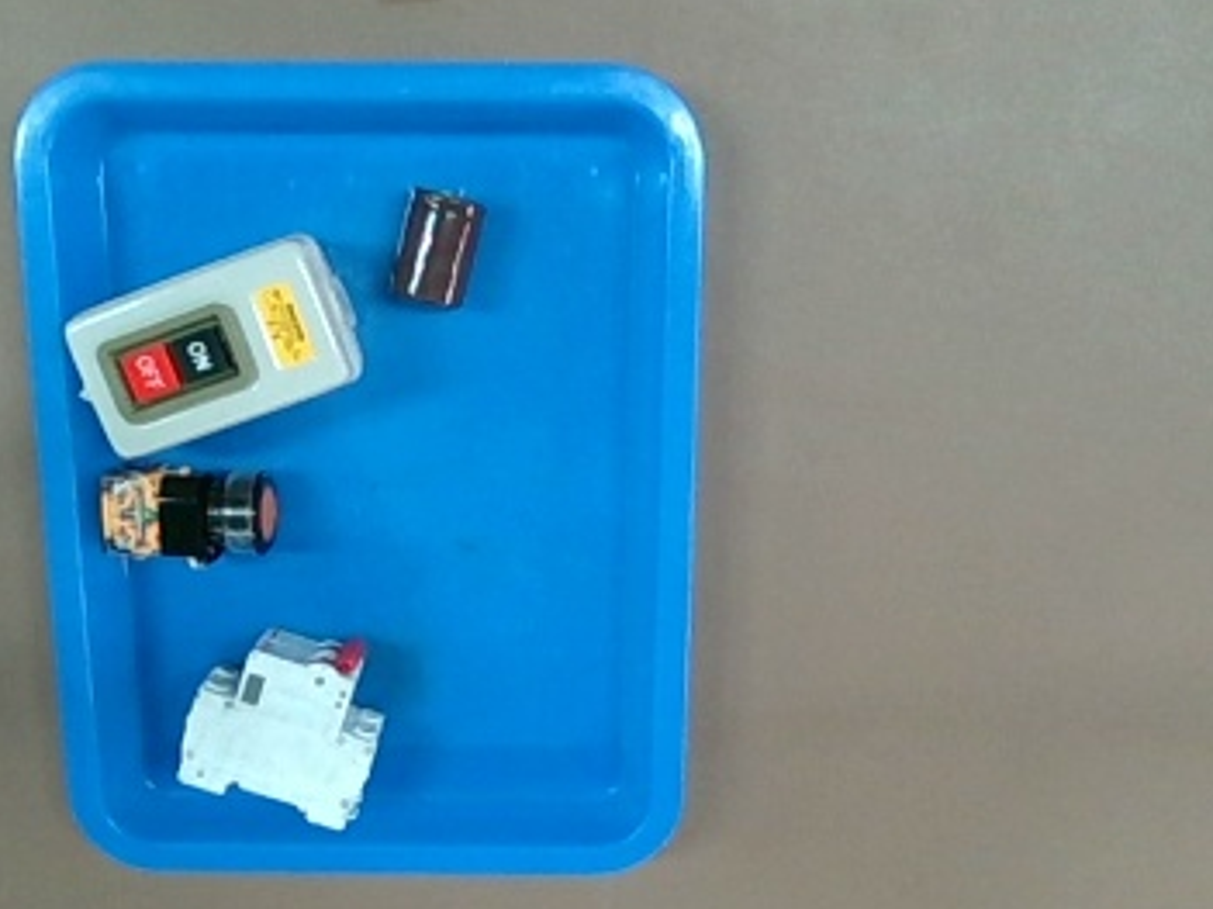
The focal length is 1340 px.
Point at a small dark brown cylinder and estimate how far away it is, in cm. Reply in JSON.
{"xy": [440, 233], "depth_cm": 51.9}
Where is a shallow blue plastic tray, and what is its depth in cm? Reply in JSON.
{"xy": [489, 495], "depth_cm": 57.1}
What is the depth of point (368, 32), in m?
0.52
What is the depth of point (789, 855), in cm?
61.6
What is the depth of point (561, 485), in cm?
57.0
